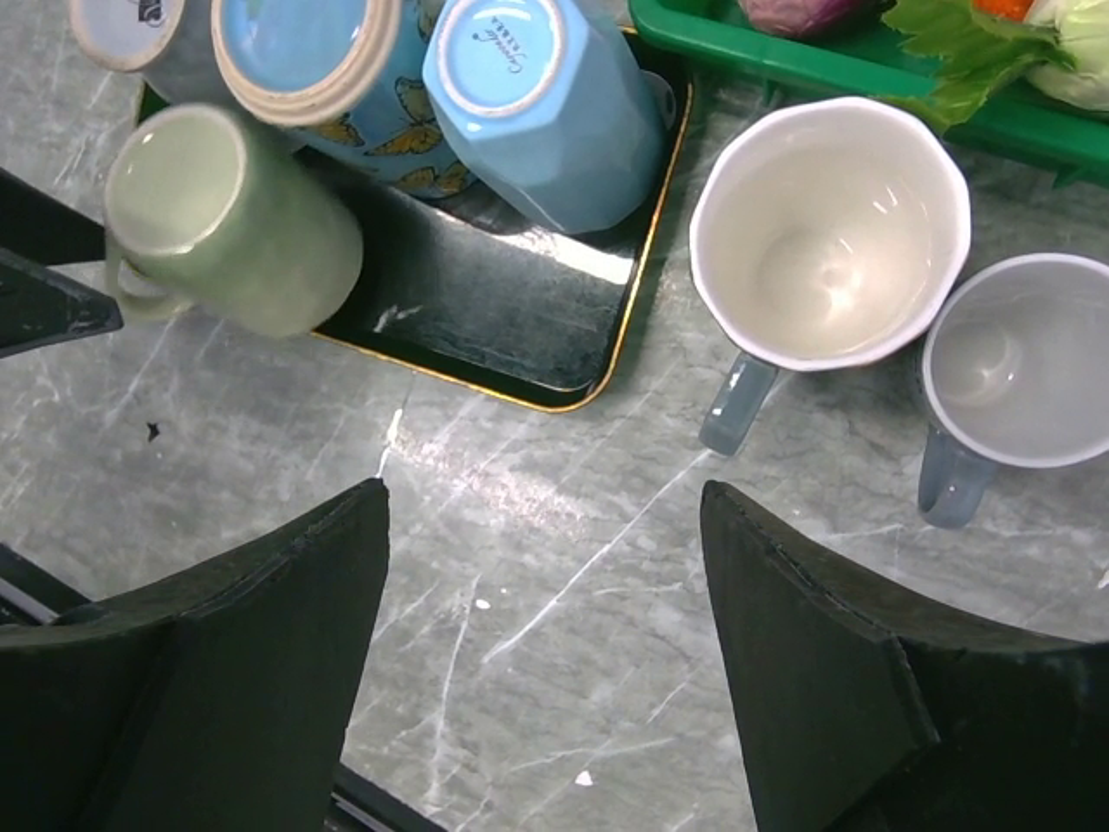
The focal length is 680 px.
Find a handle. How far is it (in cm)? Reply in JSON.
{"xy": [733, 411], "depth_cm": 23.1}
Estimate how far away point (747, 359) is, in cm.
22.9
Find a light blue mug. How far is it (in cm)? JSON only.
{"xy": [324, 70], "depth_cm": 24.8}
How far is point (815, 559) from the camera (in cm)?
9.8
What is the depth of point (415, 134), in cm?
28.6
